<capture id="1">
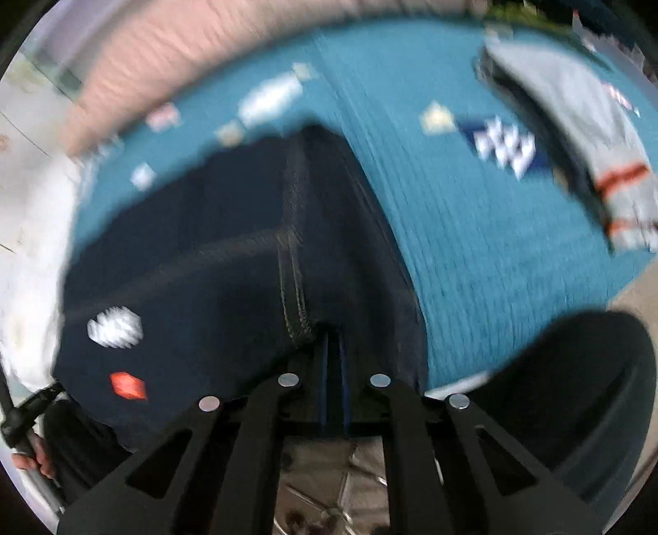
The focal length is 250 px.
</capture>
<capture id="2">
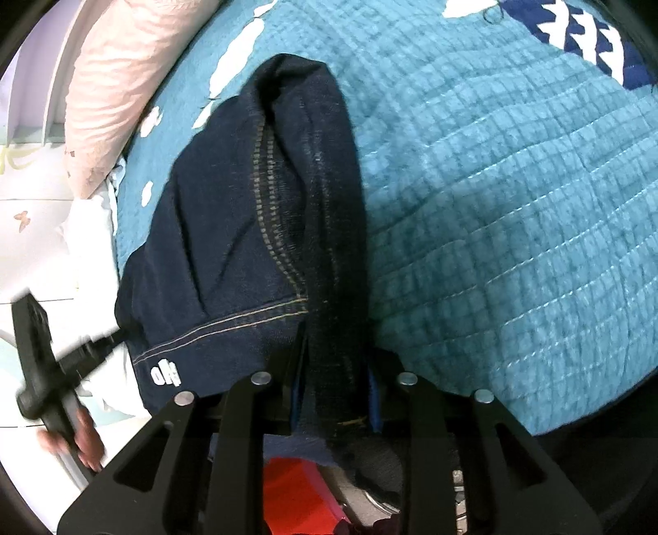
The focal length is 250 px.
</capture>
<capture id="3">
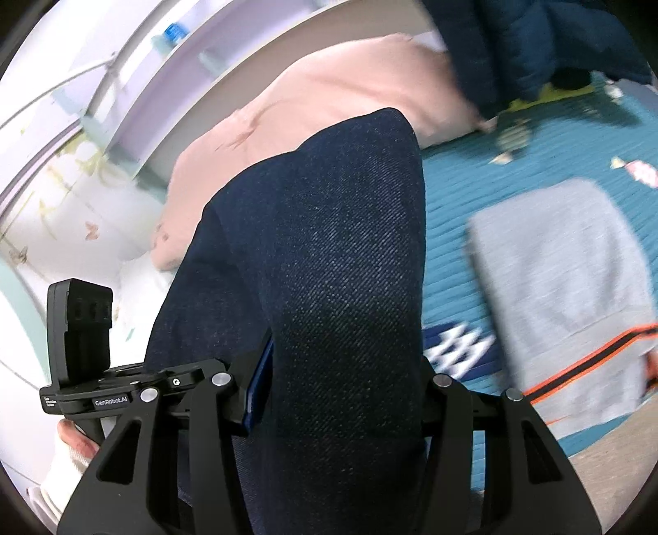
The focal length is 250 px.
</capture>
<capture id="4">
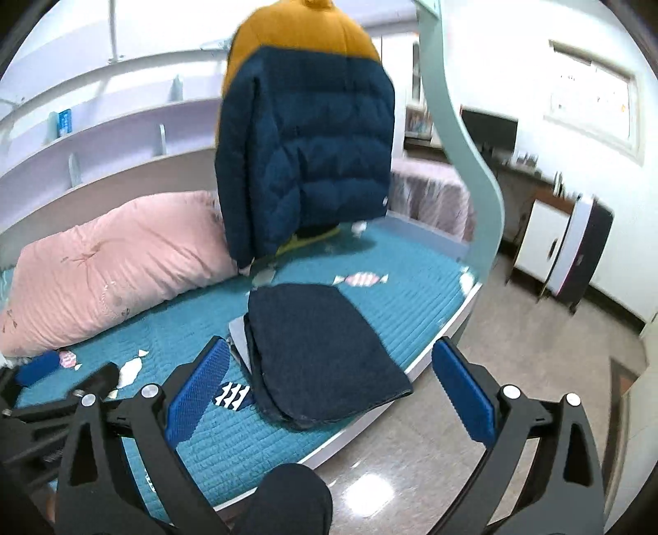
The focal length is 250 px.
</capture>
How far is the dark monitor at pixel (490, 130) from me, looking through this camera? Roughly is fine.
Estimated at 156 centimetres.

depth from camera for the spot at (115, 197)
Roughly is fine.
It's about 89 centimetres away.

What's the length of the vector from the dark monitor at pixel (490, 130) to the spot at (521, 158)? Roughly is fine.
It's about 35 centimetres.

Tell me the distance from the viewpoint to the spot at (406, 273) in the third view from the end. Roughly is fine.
That's 11 centimetres.

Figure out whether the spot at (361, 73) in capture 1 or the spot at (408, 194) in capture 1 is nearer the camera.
Pretty sure it's the spot at (408, 194) in capture 1.

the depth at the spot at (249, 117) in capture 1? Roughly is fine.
Its depth is about 28 centimetres.

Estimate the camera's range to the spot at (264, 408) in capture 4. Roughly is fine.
It's 43 centimetres away.

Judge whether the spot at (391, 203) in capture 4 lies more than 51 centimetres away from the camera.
Yes

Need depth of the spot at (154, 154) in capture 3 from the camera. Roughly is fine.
It's 105 centimetres away.

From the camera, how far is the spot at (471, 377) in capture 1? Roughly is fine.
Maybe 15 centimetres.

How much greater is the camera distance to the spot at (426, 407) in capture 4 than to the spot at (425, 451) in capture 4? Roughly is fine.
Roughly 15 centimetres farther from the camera.

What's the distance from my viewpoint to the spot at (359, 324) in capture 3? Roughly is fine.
It's roughly 8 centimetres from the lens.

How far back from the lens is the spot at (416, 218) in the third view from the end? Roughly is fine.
Roughly 10 centimetres from the viewpoint.

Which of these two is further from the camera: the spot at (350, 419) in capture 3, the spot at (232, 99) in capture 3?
The spot at (232, 99) in capture 3 is the farther one.

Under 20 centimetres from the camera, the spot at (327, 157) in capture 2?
Yes

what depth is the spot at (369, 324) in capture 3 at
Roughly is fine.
Depth: 8 centimetres.

